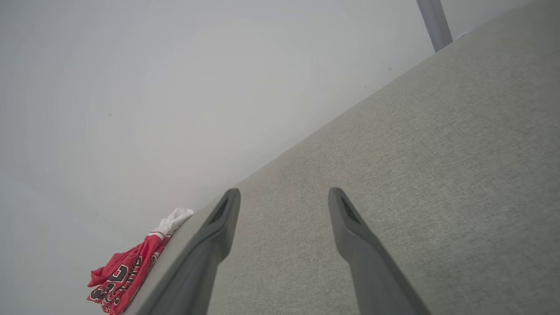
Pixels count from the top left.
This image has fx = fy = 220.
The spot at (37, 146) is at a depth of 67.2 cm.
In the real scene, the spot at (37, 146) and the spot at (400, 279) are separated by 102.7 cm, point to point.
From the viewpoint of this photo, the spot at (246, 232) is 34.7 cm away.
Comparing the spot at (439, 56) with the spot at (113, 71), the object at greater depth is the spot at (113, 71).
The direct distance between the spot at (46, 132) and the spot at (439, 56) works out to 103.5 cm.
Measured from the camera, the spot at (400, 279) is 6.0 cm away.
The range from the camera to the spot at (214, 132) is 63.5 cm.
